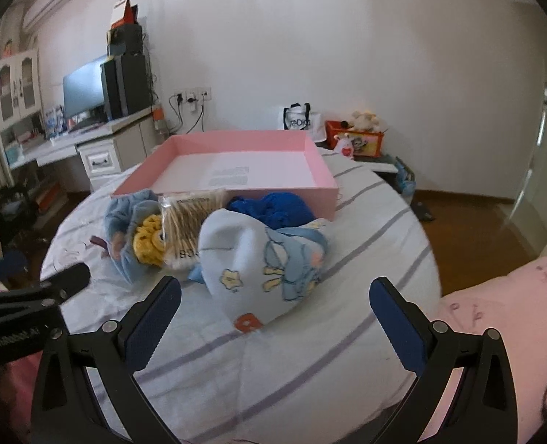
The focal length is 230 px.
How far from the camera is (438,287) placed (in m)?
0.196

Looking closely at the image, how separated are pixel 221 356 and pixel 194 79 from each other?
161.1 centimetres

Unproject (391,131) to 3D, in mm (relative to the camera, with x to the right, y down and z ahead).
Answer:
(888, -676, 1426)

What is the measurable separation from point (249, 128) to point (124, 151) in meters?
0.851

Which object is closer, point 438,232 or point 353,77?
point 353,77

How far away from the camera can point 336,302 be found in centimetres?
19.3

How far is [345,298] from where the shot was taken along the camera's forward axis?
19.6cm

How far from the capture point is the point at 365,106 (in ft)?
4.366

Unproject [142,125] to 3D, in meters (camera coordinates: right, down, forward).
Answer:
(-0.852, -0.622, 1.181)

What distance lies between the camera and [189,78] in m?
1.237

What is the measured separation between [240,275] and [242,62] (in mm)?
1494

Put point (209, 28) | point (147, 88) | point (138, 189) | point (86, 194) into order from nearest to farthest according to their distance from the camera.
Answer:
point (138, 189), point (209, 28), point (147, 88), point (86, 194)

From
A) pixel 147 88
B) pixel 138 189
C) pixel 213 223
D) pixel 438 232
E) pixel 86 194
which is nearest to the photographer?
pixel 213 223

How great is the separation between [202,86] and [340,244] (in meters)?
1.504

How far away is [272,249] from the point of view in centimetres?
16.1

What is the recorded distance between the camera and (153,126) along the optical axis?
4.287 feet

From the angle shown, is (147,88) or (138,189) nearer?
(138,189)

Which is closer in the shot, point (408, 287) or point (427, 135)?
point (408, 287)

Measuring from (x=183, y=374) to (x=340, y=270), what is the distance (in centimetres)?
17.9

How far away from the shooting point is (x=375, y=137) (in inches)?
49.78

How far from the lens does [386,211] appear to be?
0.307m

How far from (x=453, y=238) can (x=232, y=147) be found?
1.748 m

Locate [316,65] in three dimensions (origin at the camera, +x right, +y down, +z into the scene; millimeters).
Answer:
(280, -1008, 1182)
